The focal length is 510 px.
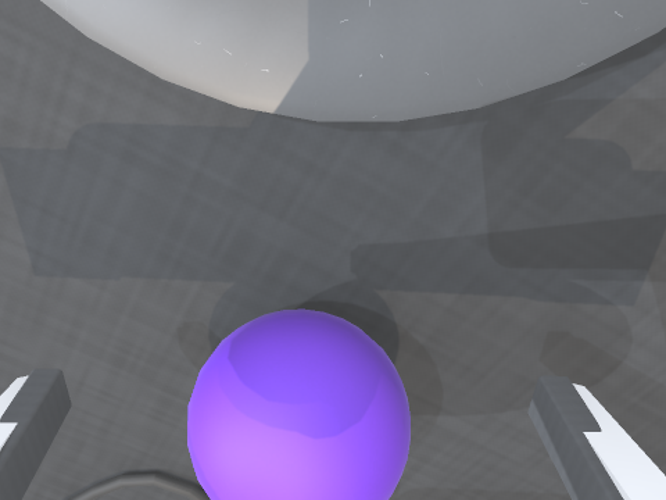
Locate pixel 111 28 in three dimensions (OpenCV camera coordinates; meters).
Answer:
(-0.043, -0.043, 0.096)

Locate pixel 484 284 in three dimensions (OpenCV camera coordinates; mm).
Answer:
(41, 9, 144)

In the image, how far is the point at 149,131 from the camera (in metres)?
0.12

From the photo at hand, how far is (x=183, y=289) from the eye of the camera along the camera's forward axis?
147mm

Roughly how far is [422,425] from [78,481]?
13.5 cm

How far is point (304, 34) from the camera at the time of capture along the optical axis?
10.0 cm

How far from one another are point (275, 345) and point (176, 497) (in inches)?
4.79

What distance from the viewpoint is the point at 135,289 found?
0.15 m

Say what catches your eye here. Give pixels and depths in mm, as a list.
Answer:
- ball (299, 413): 106 mm

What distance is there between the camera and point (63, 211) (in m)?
0.14

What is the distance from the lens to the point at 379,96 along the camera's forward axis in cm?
10.2

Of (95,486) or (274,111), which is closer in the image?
(274,111)

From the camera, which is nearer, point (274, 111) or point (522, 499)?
point (274, 111)

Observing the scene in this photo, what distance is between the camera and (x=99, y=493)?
0.621 feet

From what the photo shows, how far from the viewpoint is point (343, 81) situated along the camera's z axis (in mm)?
102
